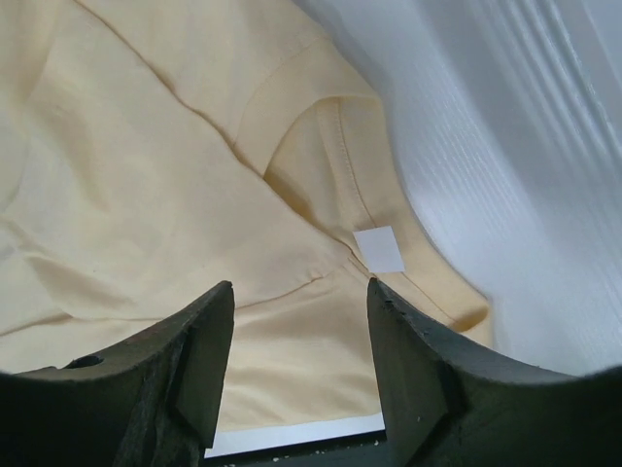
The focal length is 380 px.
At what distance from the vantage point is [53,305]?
319mm

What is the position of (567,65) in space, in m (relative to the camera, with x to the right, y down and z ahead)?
(0.103, -0.069, 0.151)

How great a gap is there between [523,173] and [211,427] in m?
0.17

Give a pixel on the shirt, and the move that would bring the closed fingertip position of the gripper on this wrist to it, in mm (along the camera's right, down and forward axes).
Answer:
(145, 195), offset (-101, -46, 90)

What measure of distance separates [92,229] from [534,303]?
0.28 m

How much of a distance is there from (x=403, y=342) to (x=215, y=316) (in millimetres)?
55

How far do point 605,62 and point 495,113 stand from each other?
4.1 centimetres

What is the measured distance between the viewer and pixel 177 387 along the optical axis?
0.08m

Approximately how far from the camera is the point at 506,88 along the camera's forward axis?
0.16m

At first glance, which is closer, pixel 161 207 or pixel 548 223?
pixel 548 223

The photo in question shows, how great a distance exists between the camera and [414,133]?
18.0 cm

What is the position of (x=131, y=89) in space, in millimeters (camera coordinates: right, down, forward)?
(-100, -82, 211)

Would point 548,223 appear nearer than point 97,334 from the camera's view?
Yes

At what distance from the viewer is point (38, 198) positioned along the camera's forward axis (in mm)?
268

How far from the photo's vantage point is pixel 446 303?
0.694ft

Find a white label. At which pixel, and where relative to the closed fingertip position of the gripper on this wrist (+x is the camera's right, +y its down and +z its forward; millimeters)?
(379, 249), offset (41, -13, 56)

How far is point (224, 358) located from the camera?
129mm

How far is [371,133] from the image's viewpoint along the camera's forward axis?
0.18 m

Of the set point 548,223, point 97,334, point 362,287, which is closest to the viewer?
point 548,223
